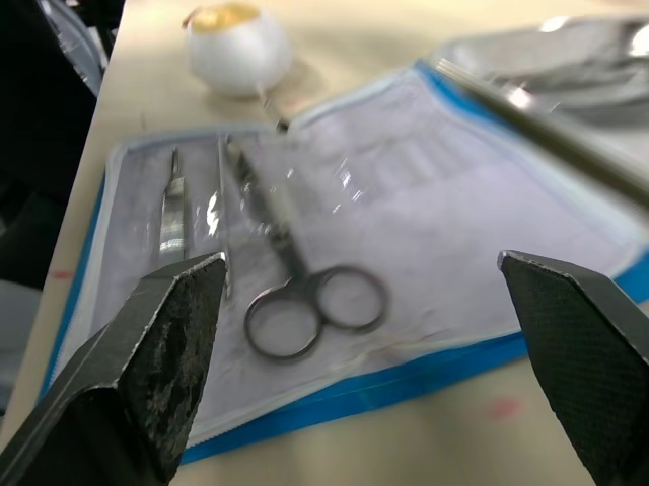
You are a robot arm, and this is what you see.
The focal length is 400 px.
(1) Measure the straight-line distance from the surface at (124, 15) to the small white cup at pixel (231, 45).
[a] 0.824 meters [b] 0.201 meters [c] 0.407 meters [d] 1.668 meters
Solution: [c] 0.407 meters
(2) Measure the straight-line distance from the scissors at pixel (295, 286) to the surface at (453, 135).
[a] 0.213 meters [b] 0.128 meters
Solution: [b] 0.128 meters
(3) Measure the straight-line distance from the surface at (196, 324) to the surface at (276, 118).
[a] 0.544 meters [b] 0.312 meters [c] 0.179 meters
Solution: [c] 0.179 meters
